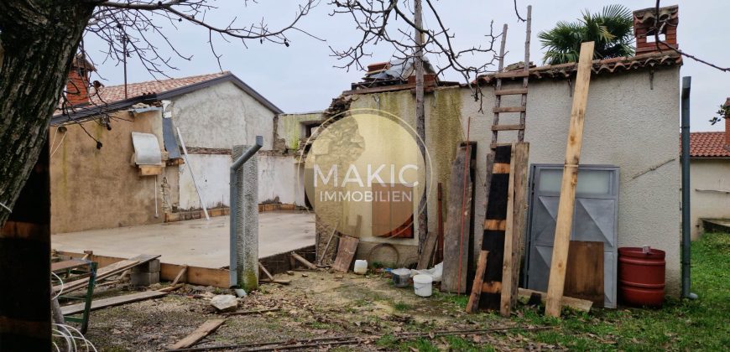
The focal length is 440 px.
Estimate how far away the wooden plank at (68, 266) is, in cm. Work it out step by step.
Edge pixels: (51, 268), (90, 261)
Physical size ≈ 38.1 cm
Size in pixels = √((90 − 51)² + (268 − 261)²) = 40 px
Distance = focal length × physical size / size in pixels = 440 × 38.1 / 40 = 419.1 cm
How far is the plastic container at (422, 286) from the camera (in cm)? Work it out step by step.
Edge pixels: (422, 273), (422, 297)
Physical size ≈ 32.9 cm
Size in pixels = 297 − 273 = 24 px
Distance = focal length × physical size / size in pixels = 440 × 32.9 / 24 = 603.2 cm
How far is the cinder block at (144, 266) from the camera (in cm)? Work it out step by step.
Edge pixels: (132, 270), (160, 266)
Physical size ≈ 40.5 cm
Size in pixels = √((160 − 132)² + (270 − 266)²) = 28 px
Distance = focal length × physical size / size in pixels = 440 × 40.5 / 28 = 636.4 cm
